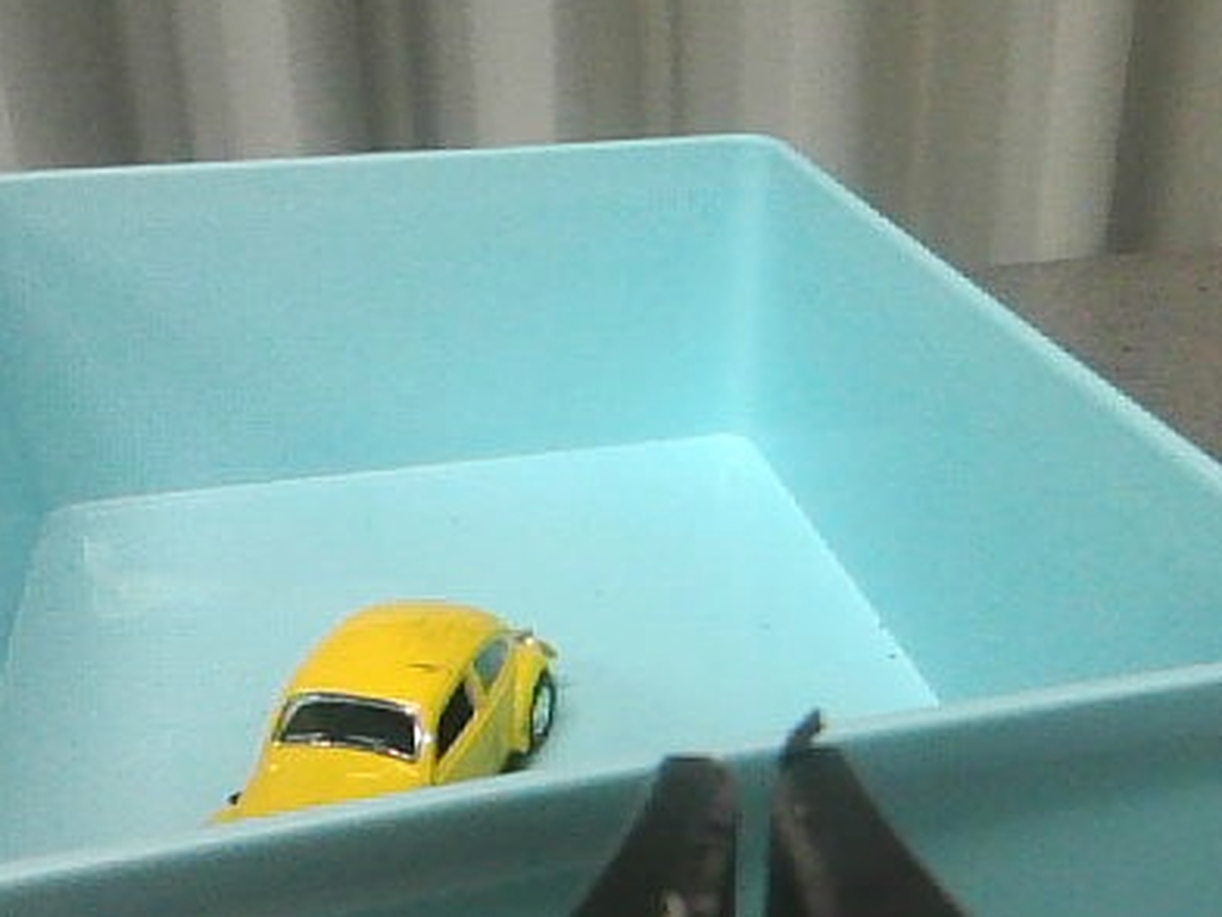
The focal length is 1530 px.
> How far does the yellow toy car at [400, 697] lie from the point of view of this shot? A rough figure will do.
30 cm.
